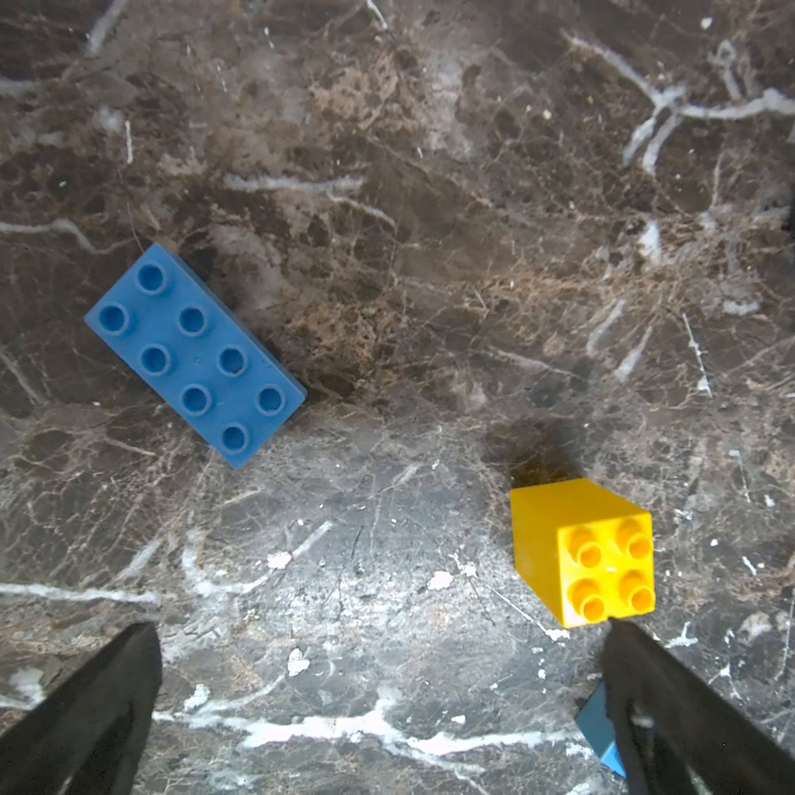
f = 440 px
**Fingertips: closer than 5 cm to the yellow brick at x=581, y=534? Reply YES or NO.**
NO

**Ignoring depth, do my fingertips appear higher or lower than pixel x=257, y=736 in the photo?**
higher

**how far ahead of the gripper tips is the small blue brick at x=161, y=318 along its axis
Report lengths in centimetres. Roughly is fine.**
7

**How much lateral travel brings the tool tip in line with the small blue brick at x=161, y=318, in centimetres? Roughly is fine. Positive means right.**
-7

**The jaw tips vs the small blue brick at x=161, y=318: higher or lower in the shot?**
lower

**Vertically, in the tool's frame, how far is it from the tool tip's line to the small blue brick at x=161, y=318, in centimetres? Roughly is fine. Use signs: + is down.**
-5

